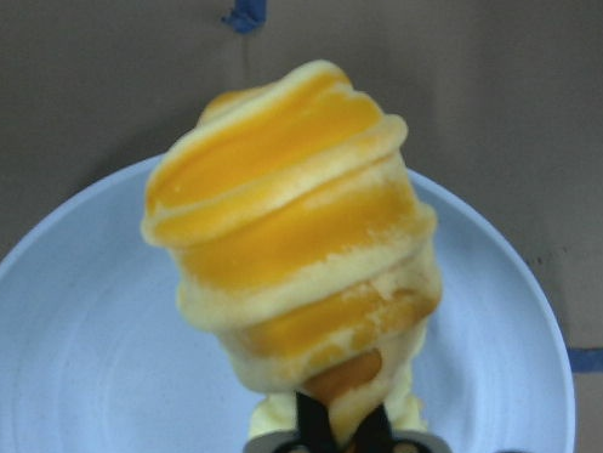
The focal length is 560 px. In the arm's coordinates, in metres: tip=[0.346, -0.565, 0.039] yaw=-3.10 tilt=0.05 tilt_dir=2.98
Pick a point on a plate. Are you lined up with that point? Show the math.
Plate: pixel (81, 386)
Spot straight below the gripper: (321, 356)
Offset right in the image ≈ -0.083 m
Offset up in the image ≈ -0.006 m
Image right, in the arm's axes = (cos(yaw), sin(yaw)) = (cos(-3.10), sin(-3.10)) = (-0.999, -0.042)
Image up, in the arm's axes = (-sin(yaw), cos(yaw)) = (0.042, -0.999)
Move = offset right × image right + offset up × image up = -0.083 × (-0.999, -0.042) + (-0.006) × (0.042, -0.999) = (0.083, 0.009) m
New position = tip + move = (0.346, -0.565) + (0.083, 0.009) = (0.429, -0.556) m
Distance to move = √(0.083² + 0.009²) = 0.083 m
Lined up (within 0.02 m)? 0.083 ≥ 0.02, so no
